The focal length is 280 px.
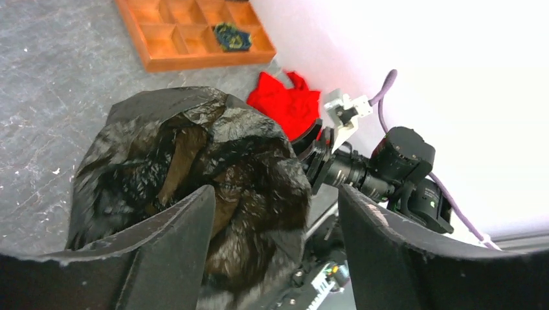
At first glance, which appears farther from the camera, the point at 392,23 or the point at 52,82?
the point at 392,23

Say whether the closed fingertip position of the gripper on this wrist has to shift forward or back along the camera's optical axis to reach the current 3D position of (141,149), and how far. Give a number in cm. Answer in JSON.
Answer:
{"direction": "forward", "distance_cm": 10.0}

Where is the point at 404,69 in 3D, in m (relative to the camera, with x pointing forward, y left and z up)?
(0.651, -0.293, 0.203)

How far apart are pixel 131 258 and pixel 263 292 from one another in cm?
20.6

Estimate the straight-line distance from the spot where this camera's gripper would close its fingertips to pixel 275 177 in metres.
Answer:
0.188

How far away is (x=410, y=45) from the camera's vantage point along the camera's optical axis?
62.1 centimetres

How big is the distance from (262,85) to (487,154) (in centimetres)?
54.9

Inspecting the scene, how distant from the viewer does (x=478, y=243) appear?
0.400m

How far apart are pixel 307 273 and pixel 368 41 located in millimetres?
560

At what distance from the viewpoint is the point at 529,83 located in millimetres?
524

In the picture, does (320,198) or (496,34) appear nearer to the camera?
(496,34)

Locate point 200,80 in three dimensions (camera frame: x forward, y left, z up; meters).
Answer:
(0.655, 0.185, 0.177)

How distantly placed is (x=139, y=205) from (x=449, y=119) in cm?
65.1

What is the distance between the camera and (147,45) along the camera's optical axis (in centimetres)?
56.1

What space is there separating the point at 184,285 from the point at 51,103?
0.533m

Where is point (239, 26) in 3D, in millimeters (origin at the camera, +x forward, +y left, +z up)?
(743, 106, 345)

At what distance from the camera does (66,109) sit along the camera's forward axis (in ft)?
1.575

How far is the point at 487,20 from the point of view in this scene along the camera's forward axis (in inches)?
20.59

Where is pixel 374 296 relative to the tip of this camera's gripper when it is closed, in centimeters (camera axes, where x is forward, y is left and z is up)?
(-5.7, -3.4, -2.8)

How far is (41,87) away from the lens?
473 mm

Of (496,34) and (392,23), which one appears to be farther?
(392,23)

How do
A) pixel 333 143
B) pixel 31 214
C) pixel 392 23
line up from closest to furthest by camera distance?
pixel 333 143
pixel 31 214
pixel 392 23

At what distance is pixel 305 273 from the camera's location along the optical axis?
0.594m

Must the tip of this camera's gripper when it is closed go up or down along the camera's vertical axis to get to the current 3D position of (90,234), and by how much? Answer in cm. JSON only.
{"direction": "down", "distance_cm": 3.9}

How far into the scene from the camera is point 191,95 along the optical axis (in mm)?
282

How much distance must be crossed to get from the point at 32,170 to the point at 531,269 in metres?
0.564

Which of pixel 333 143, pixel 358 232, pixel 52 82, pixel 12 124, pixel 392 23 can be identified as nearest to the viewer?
pixel 358 232
